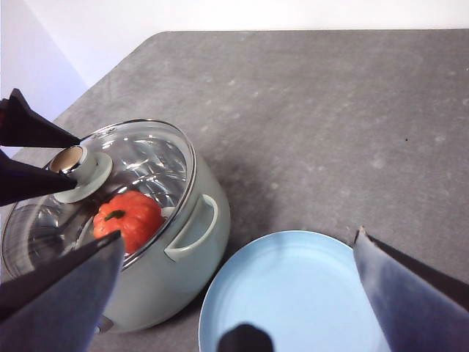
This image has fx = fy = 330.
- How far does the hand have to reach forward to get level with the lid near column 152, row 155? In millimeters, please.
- 333 millimeters from the fingertips.
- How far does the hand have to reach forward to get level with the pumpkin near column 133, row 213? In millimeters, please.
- 231 millimeters from the fingertips.
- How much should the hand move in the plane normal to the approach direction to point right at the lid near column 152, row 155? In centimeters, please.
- To center the lid near column 152, row 155 on the tool axis, the gripper moves 12.5 centimeters to the left and 7.2 centimeters down.
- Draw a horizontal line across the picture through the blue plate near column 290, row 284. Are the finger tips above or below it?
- The finger tips appear above the blue plate near column 290, row 284 in the picture.
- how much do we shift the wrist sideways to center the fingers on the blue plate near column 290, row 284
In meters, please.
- Estimate: 0.013 meters to the right.
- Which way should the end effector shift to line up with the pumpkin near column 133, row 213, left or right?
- From what I can see, left.
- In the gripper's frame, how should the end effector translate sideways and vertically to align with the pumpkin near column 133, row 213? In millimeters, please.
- It's 126 millimeters to the left and 110 millimeters down.
